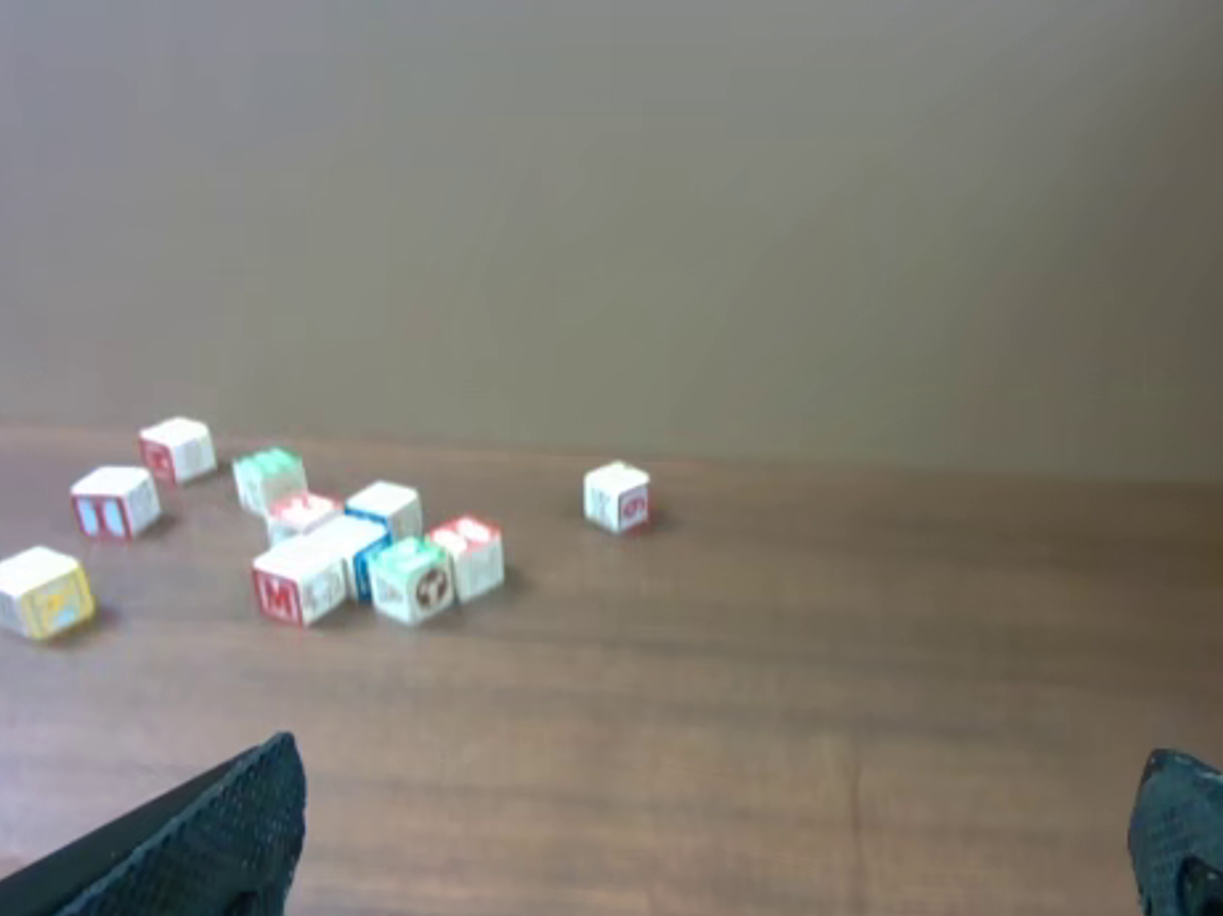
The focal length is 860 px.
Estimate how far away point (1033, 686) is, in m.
0.42
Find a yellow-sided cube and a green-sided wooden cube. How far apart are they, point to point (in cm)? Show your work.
Yellow-sided cube: at (33, 585), depth: about 40.0 cm
Green-sided wooden cube: at (412, 566), depth: about 43.0 cm
Difference across the image: about 16.9 cm
Depth difference = 43.0 - 40.0 = 3.0 cm
Straight-line distance = sqrt(difference across the image^2 + depth difference^2) = sqrt(16.9^2 + 3.0^2) = 17.2 cm
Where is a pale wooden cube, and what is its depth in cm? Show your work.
Pixel: (118, 503)
Opposite edges: (116, 468), (116, 540)
Size in pixels = 540 - 468 = 72 px
Real size: about 4.2 cm
Distance from the camera = focal length * real size / size in pixels = 860 * 4.2 / 72 = 50.2 cm
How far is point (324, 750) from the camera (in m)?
0.35
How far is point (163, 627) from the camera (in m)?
0.42
